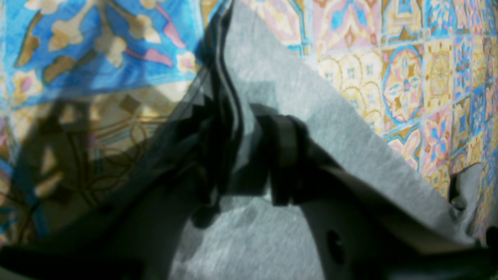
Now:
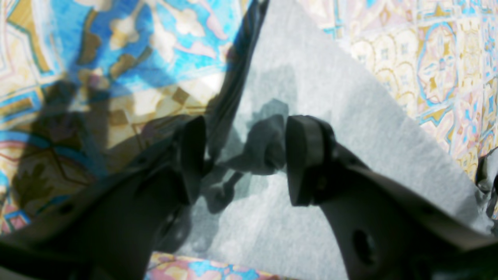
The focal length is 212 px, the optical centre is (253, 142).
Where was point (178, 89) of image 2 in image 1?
[127, 97]
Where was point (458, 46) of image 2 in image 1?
[424, 68]
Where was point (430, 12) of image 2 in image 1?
[395, 35]
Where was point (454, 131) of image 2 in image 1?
[421, 149]
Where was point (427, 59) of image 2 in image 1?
[392, 80]
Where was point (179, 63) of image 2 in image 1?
[130, 69]
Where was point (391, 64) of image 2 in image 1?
[358, 83]
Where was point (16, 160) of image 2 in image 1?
out of view
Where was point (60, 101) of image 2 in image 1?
out of view
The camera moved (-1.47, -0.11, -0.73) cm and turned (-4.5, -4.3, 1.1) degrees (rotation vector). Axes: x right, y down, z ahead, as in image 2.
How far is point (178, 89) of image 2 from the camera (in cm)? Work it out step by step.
In image 1: (127, 97)
Lens distortion: small
Without the rotation = (127, 97) rotated by (4.5, 4.3, -1.1) degrees = (145, 84)
Shift in x = 145 - 178 = -33 px
Pixels from centre = 145 - 253 = -108 px
Depth = (focal length × move right - pixels from centre × move ahead) / shift = (212 × (-1.47) - (-108) × (-0.73)) / (-33) = (-311.64 - 78.84) / (-33) = -390.48 / (-33) = 11.8 cm
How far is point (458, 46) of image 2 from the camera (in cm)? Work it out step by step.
In image 1: (424, 68)
Lens distortion: small
Without the rotation = (424, 68) rotated by (4.5, 4.3, -1.1) degrees = (457, 39)
Shift in y = 39 - 46 = -7 px, too small to triangulate
Depth by eye ≈ 22.9 cm
